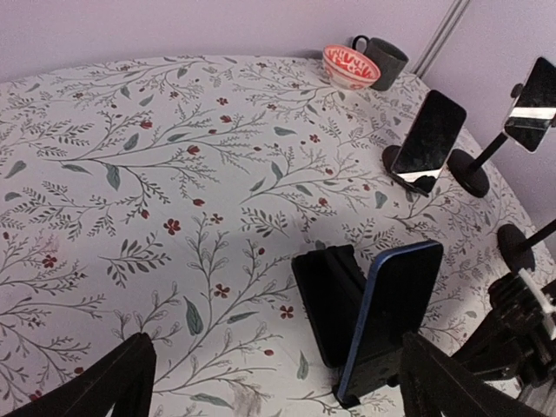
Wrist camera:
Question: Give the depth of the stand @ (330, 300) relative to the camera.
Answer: Around 26.9 centimeters.

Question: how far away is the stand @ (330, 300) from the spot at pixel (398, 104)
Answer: I get 46.8 centimeters.

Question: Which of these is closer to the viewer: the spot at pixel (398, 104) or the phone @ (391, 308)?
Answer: The phone @ (391, 308) sits closer.

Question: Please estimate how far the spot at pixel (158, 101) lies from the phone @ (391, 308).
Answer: ~37.0 centimeters

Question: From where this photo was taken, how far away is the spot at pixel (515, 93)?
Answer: It's about 32.8 centimeters away.

